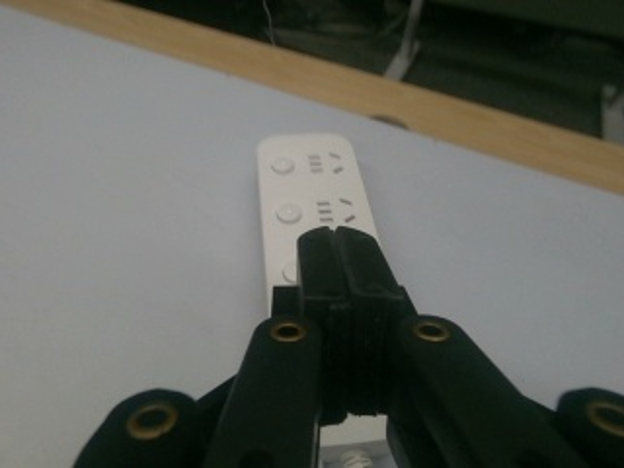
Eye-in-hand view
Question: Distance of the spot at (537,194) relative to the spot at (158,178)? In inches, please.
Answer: Around 11.4 in, point to point.

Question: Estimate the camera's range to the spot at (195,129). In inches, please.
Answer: The depth is 13.9 in.

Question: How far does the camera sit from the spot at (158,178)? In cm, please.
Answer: I'd estimate 31.3 cm.

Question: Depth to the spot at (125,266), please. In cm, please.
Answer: It's roughly 26.2 cm from the lens.

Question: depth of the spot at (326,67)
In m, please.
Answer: I'd estimate 0.460 m.

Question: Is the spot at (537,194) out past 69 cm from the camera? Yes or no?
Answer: No

